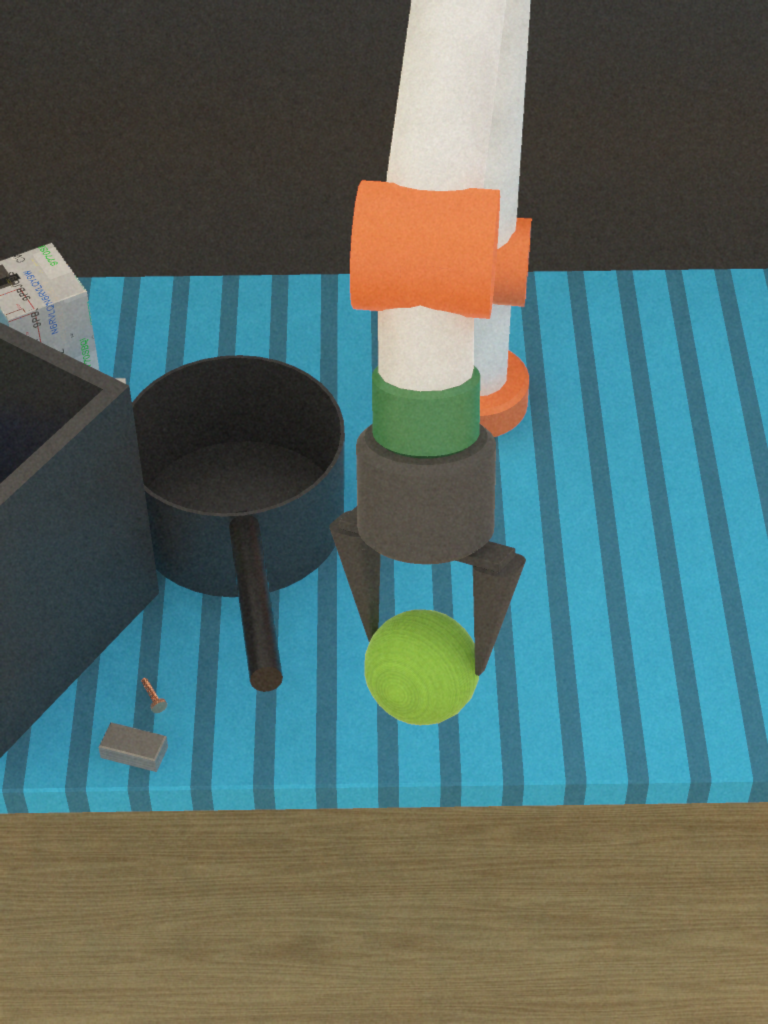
Is the block at pixel 133,747 less than 70 cm from the camera?
Answer:
no
i need the depth for the pot at pixel 233,465
Answer in cm. Number only.
Answer:
153
Distance from the pot at pixel 233,465 to the point at 6,312 in cm? Number only.
Answer:
22
